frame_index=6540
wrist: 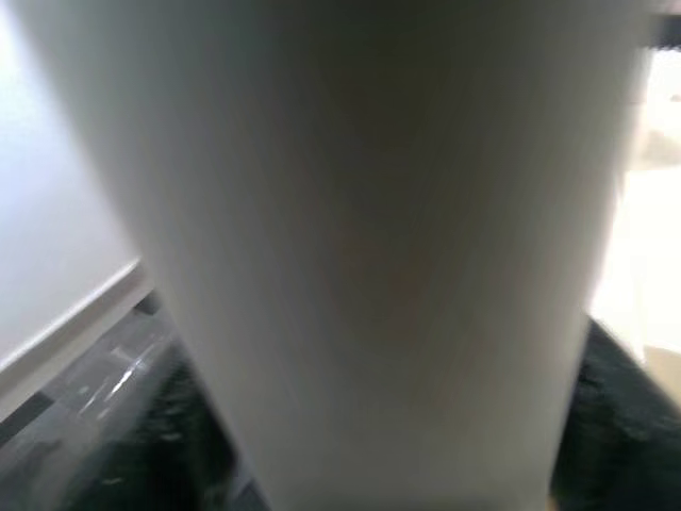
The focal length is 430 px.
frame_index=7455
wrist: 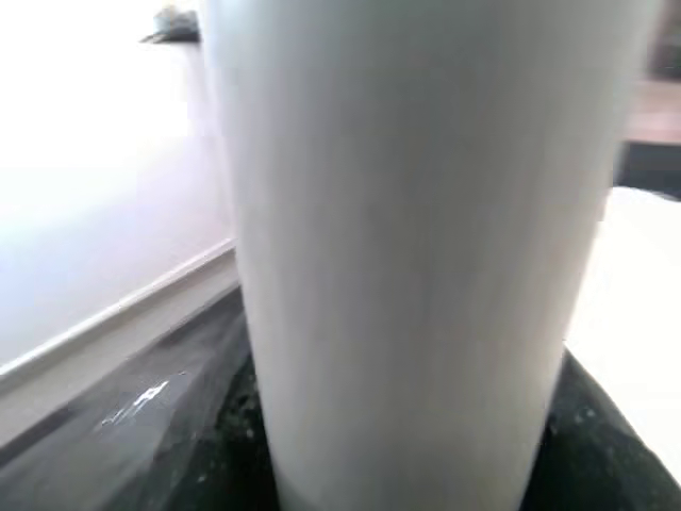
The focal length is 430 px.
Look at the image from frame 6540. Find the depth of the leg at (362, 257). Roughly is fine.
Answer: around 5 cm
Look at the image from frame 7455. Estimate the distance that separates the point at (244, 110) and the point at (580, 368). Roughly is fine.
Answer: around 6 cm
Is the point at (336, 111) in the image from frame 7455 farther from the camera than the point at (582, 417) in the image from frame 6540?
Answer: no
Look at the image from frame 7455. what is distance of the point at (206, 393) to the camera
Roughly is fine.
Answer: around 6 cm
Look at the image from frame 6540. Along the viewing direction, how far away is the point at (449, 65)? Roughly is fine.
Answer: around 4 cm
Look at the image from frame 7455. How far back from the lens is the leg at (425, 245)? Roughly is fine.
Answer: around 5 cm
